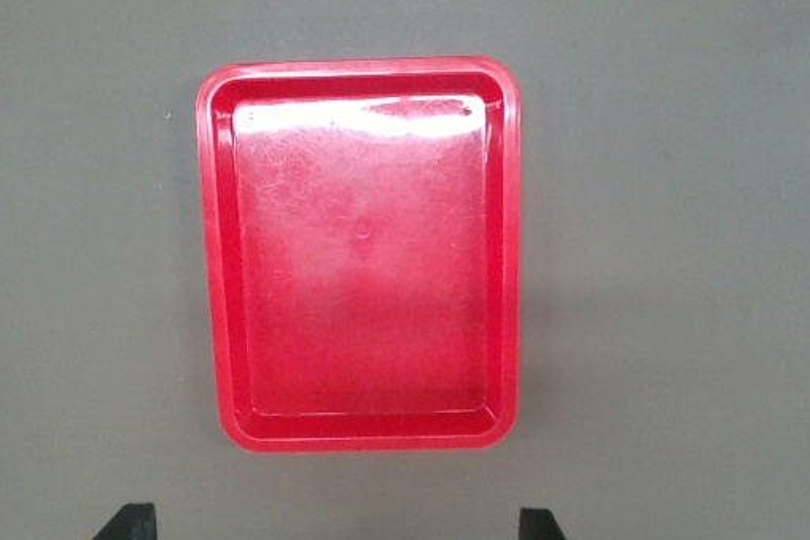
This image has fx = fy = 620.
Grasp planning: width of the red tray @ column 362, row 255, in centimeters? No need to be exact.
26 centimeters

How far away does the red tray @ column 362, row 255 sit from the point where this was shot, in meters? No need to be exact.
0.55 meters

